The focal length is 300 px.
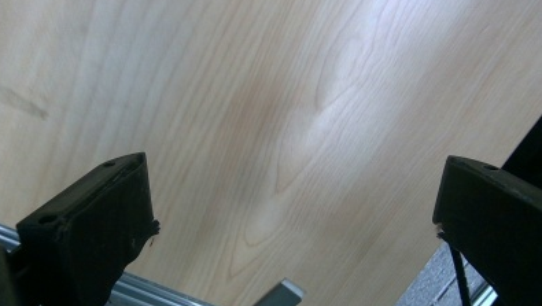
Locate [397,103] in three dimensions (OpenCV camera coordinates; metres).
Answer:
(0.073, -0.029, 0.173)

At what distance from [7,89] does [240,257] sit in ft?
0.551

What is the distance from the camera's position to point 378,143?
0.180 meters

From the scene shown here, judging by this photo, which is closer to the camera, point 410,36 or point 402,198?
point 410,36

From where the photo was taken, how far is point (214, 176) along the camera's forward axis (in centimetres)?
18.2

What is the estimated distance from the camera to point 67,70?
16.1 centimetres

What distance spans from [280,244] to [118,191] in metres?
0.139

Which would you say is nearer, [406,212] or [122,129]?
[122,129]

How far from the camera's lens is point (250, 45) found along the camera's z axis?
162 millimetres

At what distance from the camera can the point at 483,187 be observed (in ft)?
0.248

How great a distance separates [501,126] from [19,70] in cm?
27.9

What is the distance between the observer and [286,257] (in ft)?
0.649

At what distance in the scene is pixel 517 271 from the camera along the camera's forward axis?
6.8 cm

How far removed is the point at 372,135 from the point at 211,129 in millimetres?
95

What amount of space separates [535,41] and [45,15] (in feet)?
0.872

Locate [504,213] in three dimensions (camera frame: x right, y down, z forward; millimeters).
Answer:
(55, 14, 70)

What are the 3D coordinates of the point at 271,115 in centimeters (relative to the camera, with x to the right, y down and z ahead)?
(0.0, -2.1, 17.3)

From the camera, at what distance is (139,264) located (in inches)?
7.66

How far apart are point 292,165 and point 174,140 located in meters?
0.072

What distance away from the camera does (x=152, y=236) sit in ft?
0.624
